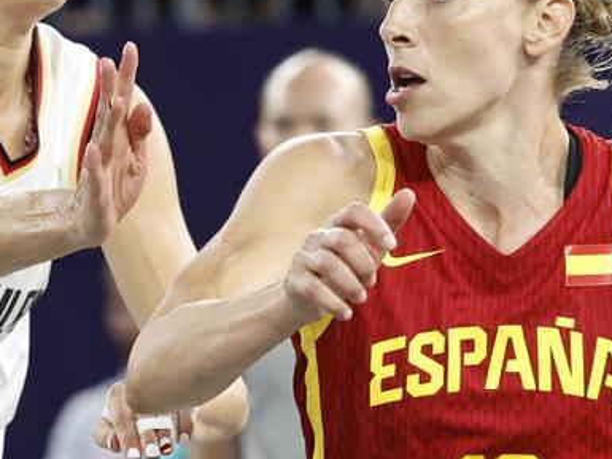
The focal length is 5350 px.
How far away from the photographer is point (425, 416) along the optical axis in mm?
7645

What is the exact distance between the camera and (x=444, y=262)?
25.3 ft

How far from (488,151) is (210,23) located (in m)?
10.5

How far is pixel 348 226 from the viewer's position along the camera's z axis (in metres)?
6.66

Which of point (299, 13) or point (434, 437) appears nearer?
point (434, 437)

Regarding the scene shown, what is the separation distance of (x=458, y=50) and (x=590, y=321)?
44cm

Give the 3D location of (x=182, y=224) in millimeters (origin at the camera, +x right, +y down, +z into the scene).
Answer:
(-201, -8, 8650)

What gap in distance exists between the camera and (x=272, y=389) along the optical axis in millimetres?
12308

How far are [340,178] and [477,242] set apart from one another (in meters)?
0.23

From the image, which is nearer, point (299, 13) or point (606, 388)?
point (606, 388)

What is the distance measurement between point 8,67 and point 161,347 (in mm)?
1209

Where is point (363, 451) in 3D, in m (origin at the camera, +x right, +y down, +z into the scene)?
(0.08, 0.32, 7.77)

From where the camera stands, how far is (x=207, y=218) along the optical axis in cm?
1843

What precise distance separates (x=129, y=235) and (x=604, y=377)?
3.46 ft

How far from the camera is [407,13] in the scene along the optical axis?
770 cm

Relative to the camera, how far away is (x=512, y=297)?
7679mm

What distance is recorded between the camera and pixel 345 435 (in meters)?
7.80

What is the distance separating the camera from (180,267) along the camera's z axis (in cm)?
841

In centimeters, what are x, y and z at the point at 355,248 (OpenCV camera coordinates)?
(6, 2, 660)

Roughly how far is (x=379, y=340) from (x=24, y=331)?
1.03 metres

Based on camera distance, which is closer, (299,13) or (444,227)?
(444,227)
